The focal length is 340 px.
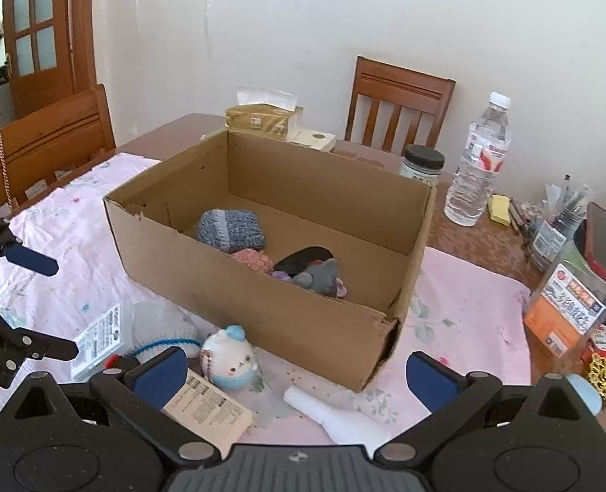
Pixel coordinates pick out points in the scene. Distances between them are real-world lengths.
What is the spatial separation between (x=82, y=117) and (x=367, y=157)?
648 millimetres

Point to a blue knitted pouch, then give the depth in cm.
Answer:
[232,229], 38.4 cm

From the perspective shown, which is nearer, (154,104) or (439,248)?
(439,248)

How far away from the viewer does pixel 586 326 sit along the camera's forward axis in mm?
262

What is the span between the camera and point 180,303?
325mm

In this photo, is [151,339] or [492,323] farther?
[492,323]

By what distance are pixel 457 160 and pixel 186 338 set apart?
1.283m

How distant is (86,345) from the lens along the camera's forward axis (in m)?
0.253

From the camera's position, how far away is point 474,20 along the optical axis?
3.029 ft

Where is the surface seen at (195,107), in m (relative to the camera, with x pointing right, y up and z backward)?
(-0.554, 0.730, -1.624)

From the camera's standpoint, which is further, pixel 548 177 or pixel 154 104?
pixel 154 104

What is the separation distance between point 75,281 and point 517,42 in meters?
1.421

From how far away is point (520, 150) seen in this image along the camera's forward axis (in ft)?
3.612

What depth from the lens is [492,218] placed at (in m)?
0.543

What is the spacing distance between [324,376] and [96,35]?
2241 mm

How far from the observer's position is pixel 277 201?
0.475 meters

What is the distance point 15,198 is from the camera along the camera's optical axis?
1.725ft

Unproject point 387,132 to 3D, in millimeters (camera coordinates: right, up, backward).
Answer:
(334, 451, -1272)
